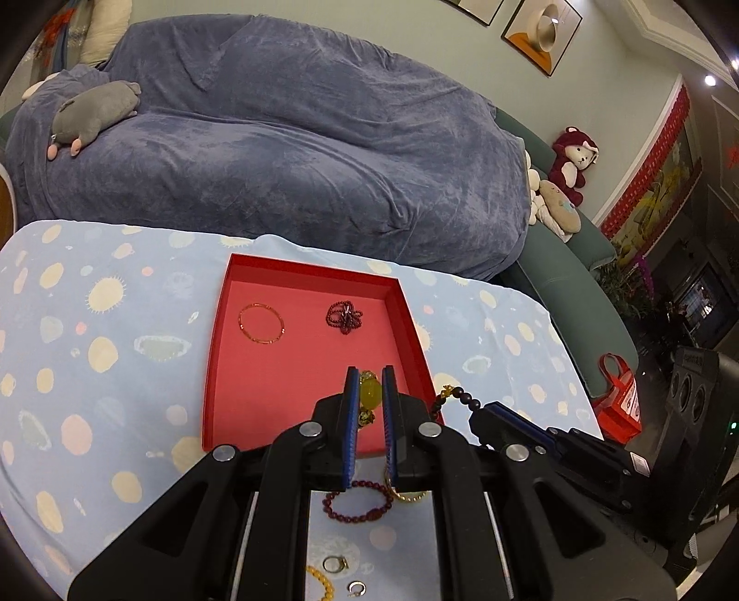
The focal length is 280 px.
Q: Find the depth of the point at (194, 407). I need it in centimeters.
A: 23.5 cm.
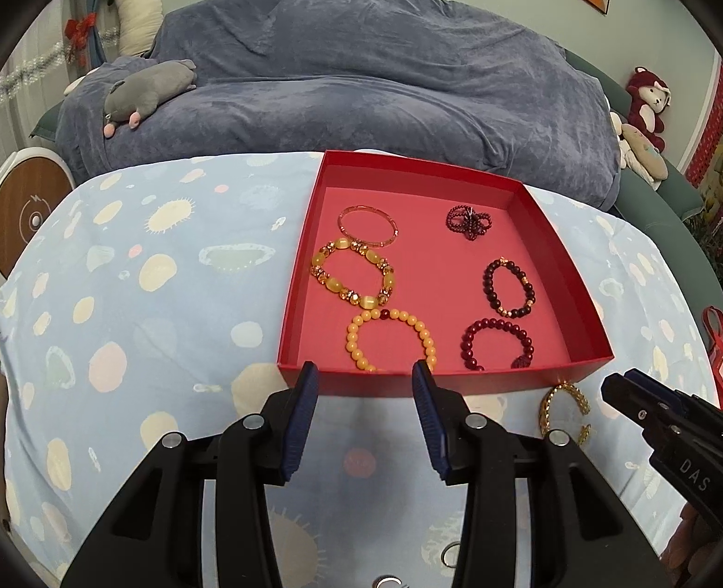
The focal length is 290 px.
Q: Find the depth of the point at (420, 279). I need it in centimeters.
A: 24.6 cm.
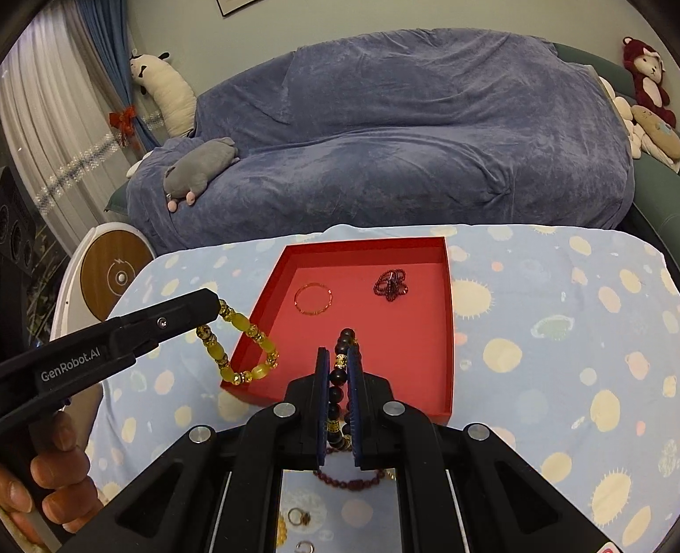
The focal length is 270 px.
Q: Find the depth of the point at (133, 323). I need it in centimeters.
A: 8.5 cm.
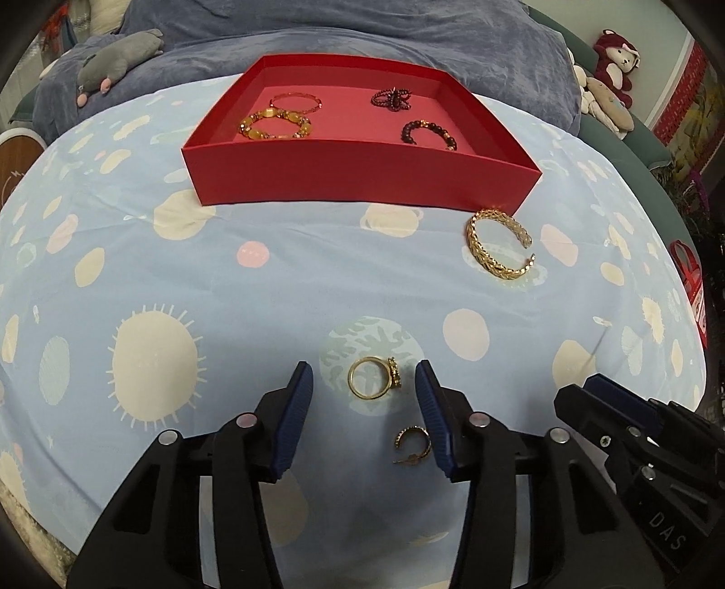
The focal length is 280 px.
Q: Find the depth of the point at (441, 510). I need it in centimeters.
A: 9.8 cm.
